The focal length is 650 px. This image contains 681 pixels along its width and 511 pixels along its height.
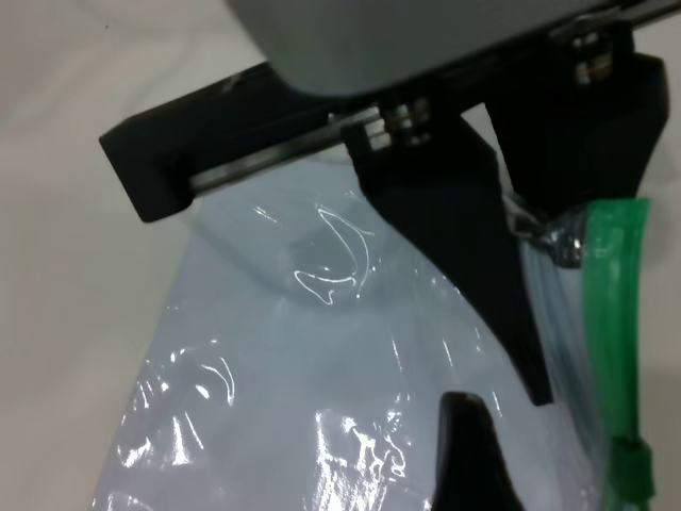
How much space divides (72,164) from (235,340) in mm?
116

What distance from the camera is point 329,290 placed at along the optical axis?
265 millimetres

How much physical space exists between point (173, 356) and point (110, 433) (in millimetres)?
41

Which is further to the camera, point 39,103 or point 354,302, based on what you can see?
point 39,103

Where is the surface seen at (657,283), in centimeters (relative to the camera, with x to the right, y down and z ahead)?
(12.0, 0.8, 24.3)

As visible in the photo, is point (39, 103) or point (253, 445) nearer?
point (253, 445)

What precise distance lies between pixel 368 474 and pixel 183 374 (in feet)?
0.282

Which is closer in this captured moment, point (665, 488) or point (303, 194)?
point (665, 488)

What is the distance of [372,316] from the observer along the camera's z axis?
0.260 m

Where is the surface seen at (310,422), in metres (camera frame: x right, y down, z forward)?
(-0.010, 0.063, 0.255)

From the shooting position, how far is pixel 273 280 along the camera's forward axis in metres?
0.271

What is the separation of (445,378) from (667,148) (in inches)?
4.94

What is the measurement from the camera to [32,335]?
28.7 cm

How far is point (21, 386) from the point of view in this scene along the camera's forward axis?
0.282 m

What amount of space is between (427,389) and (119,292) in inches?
5.45

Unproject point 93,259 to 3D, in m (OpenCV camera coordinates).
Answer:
(-0.107, -0.001, 0.289)

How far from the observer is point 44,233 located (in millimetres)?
297

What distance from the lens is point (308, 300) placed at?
26.6 cm

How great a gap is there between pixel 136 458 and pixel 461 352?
13.8 cm

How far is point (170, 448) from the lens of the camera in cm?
26.4

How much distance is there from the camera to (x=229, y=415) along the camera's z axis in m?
0.262
